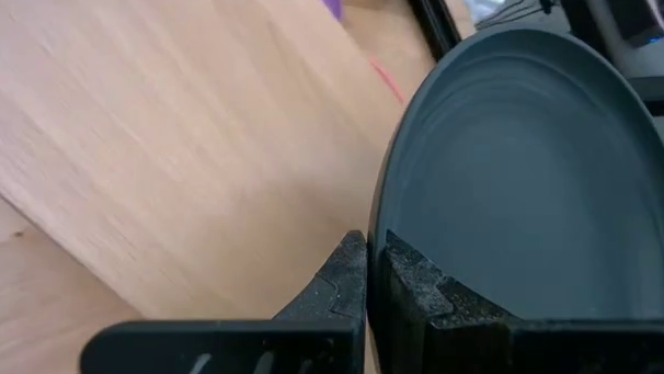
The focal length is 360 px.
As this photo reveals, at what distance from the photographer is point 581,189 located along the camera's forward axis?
175 millimetres

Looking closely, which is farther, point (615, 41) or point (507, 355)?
point (615, 41)

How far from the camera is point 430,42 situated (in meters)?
0.565

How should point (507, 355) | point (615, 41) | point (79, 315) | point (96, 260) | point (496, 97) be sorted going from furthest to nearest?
point (615, 41) > point (79, 315) > point (496, 97) > point (96, 260) > point (507, 355)

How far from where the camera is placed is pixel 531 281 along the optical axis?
0.512 feet

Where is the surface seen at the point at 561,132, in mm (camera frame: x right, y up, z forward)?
(112, 27, 171)

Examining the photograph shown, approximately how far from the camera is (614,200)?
0.590 feet

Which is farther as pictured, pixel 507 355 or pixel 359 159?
pixel 359 159

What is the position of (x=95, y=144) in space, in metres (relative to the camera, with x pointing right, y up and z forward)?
(-0.090, 0.016, 0.134)

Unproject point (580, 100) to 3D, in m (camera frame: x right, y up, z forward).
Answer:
(0.122, 0.042, 0.171)

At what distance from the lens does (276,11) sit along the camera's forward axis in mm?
204

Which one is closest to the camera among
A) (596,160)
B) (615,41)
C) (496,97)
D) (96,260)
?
(96,260)

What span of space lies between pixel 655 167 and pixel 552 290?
9.0cm

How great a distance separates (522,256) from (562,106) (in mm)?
75

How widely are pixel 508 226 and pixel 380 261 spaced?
97mm

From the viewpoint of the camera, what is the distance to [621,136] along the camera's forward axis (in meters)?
0.177

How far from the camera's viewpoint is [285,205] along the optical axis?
174mm

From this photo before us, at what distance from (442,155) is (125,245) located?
12.4cm

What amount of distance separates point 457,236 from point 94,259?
0.441 feet

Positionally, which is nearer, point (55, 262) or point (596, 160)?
point (596, 160)

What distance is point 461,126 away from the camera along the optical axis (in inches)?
5.59

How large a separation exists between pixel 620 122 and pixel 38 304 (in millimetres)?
350

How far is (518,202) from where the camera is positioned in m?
0.160
